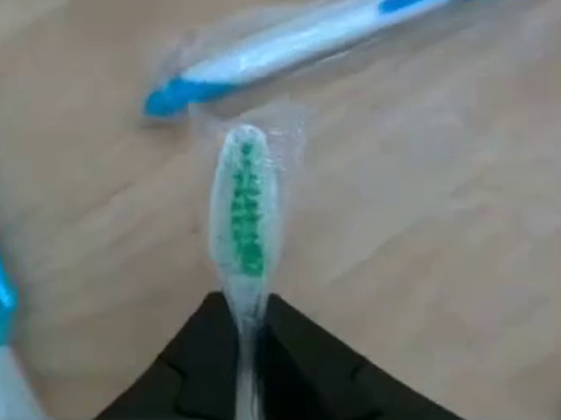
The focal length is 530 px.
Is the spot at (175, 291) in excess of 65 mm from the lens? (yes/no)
yes
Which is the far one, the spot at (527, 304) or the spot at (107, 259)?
the spot at (527, 304)
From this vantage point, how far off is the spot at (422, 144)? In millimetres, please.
142 mm
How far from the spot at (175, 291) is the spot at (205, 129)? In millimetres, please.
40 mm
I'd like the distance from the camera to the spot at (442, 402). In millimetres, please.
133 mm
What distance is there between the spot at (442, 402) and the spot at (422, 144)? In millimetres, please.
63 mm
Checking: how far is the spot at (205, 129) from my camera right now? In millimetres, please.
128 mm
